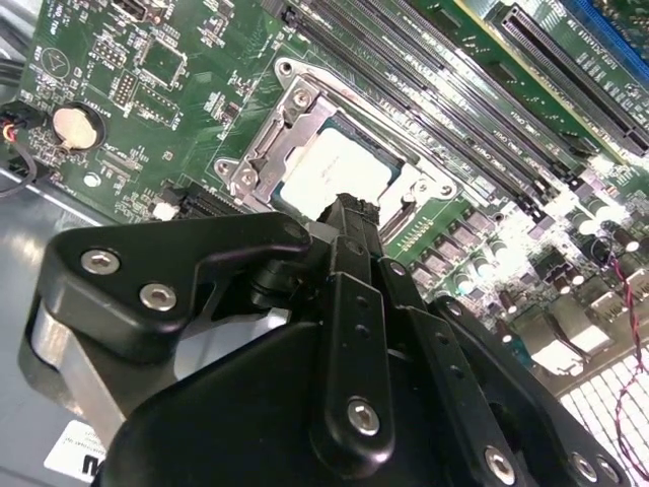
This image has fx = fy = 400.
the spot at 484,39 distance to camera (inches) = 5.4
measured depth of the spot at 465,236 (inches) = 7.9
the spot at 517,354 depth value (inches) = 9.4
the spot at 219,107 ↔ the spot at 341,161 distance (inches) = 2.4
